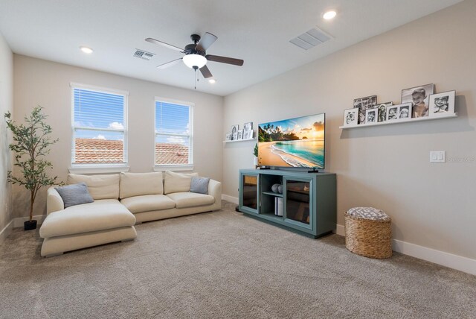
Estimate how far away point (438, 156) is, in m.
2.400
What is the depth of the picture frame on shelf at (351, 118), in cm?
308.6
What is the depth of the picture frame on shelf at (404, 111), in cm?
257.4
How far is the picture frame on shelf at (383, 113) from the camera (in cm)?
278.1
